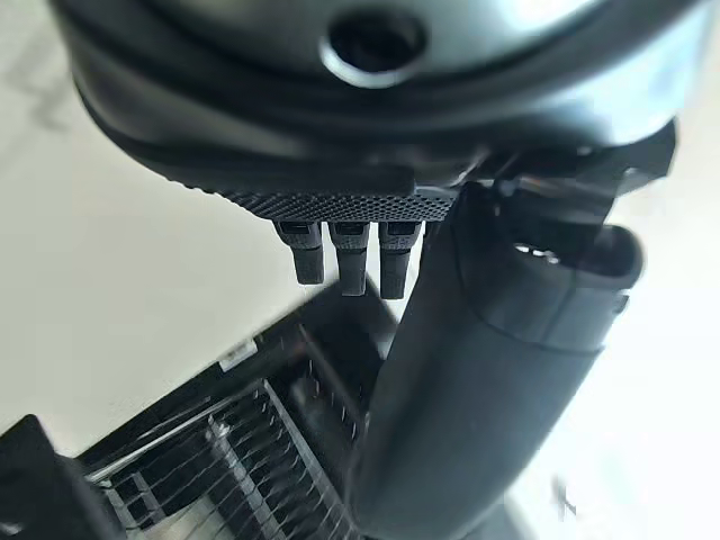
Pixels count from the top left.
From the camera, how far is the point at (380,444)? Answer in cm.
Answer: 8.4
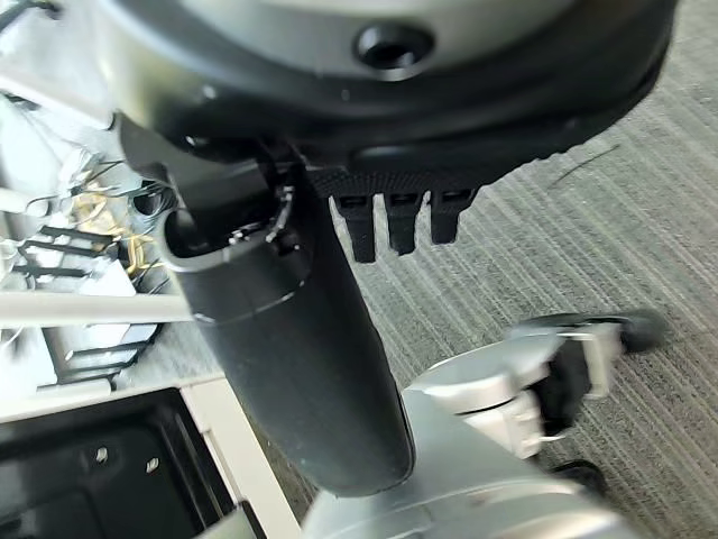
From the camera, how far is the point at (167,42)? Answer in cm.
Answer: 4.2
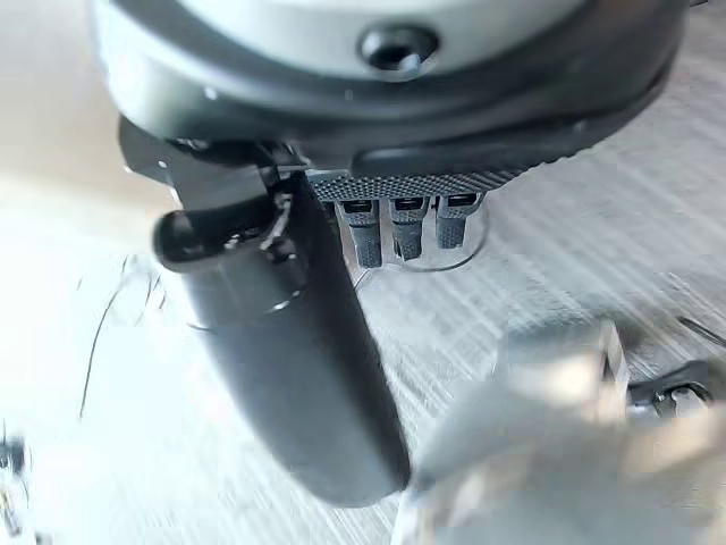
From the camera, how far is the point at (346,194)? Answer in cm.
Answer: 8.0
